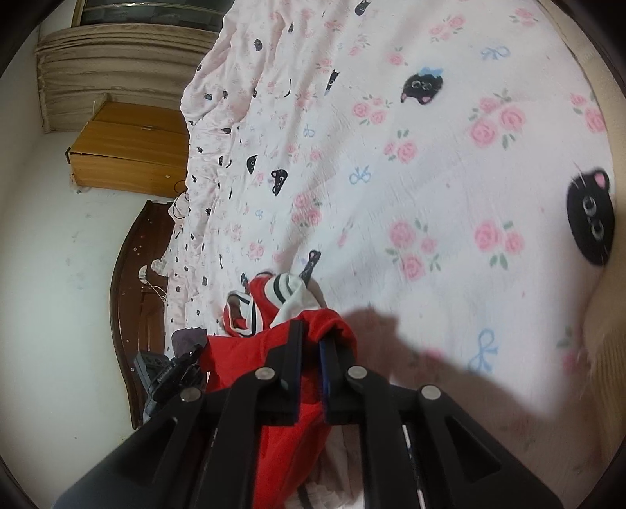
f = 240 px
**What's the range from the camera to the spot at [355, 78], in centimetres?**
14.7 centimetres

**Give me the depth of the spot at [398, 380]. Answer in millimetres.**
105 millimetres

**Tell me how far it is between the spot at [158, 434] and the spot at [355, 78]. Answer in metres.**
0.236 metres

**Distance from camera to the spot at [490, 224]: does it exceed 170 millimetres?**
no

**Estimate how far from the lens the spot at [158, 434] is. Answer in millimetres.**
47 millimetres

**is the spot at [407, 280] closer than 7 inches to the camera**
yes

